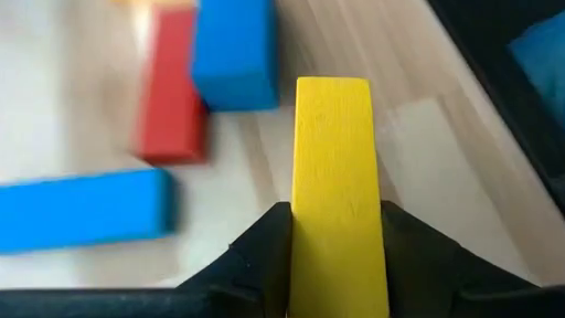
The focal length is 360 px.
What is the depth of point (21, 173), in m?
0.15
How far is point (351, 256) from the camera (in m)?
0.09
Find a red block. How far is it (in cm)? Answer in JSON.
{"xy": [173, 115], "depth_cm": 13.9}
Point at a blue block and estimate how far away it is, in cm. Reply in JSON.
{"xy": [107, 208], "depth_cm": 12.6}
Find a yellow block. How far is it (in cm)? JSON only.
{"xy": [338, 266], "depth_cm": 9.1}
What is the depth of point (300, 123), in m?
0.11
